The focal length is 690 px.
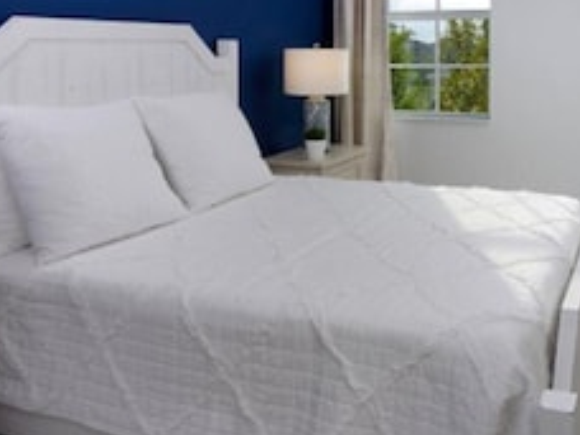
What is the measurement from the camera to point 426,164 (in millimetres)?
4697

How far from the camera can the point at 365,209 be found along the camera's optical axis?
2.64 meters

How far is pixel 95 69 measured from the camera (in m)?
3.04

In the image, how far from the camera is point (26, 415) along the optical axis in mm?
2240

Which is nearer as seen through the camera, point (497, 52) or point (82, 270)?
point (82, 270)

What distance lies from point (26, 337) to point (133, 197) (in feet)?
1.74

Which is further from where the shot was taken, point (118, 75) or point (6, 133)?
point (118, 75)

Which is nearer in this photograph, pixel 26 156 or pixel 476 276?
pixel 476 276

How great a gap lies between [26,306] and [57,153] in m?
0.50

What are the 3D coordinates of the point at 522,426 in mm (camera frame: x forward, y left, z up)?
(1421, -488, -434)

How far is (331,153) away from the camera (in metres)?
4.16

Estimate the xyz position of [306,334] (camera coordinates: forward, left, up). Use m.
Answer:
(1.68, -0.05, -0.27)

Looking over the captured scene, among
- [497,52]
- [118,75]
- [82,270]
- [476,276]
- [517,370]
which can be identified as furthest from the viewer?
[497,52]

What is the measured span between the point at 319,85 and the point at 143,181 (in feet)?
5.41

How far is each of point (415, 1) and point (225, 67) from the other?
5.35 ft

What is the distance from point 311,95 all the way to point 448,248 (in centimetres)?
211

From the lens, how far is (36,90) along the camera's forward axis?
284cm

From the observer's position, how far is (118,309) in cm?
200

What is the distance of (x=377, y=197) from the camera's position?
2.83 m

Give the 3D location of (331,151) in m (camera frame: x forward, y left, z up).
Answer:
(4.26, -0.28, 0.41)

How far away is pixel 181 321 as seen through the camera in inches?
73.9

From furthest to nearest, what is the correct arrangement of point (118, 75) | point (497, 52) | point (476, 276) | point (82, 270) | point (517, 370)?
point (497, 52), point (118, 75), point (82, 270), point (476, 276), point (517, 370)

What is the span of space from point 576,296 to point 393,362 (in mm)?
514
